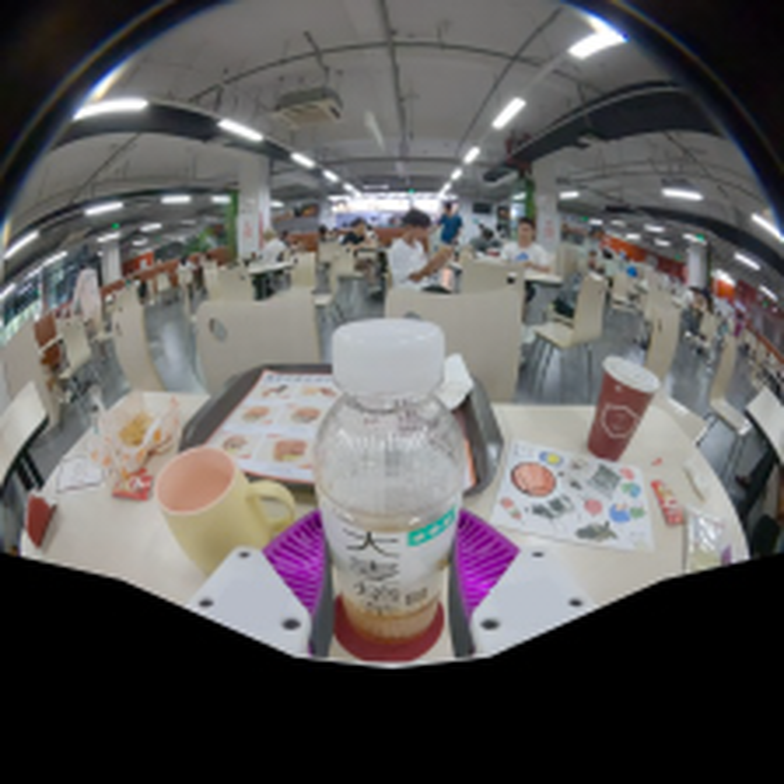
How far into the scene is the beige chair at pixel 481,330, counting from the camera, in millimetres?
Around 714mm.
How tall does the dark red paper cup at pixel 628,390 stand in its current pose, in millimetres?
I'd say 123mm.
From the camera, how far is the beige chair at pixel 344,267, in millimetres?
It's 3706mm away.
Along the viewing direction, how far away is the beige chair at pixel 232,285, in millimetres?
Close to 1898mm.
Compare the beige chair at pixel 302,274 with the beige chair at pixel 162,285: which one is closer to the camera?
Should be the beige chair at pixel 302,274.
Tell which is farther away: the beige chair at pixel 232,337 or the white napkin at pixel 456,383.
It's the beige chair.
